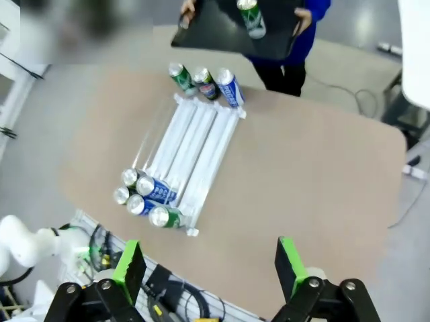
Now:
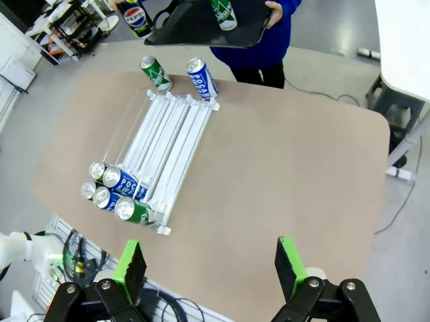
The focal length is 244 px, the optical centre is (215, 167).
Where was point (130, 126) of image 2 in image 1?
[157, 129]
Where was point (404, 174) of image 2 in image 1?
[417, 172]
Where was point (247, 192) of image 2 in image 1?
[271, 200]
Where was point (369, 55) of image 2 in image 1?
[389, 50]
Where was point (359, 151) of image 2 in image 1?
[375, 165]
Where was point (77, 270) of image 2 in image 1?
[104, 262]
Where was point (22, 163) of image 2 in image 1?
[40, 149]
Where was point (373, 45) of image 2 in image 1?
[393, 40]
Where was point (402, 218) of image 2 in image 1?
[412, 216]
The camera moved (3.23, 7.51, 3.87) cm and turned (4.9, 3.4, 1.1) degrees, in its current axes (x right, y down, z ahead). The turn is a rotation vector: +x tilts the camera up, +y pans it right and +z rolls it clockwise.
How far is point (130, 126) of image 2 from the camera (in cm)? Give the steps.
In image 1: (157, 129)
Lens distortion: too large to triangulate
Depth ≈ 74.6 cm
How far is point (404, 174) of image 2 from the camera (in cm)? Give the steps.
In image 1: (417, 172)
Lens distortion: too large to triangulate
Depth ≈ 123.7 cm
